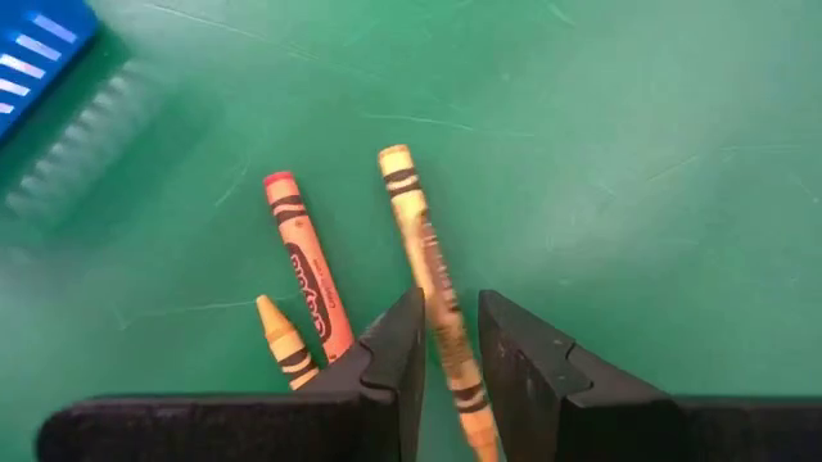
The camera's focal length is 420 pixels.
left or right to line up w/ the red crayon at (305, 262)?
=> Hmm, left.
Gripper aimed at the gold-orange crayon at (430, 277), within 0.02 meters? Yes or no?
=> yes
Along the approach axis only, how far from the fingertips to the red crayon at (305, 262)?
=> Estimated 10 millimeters.
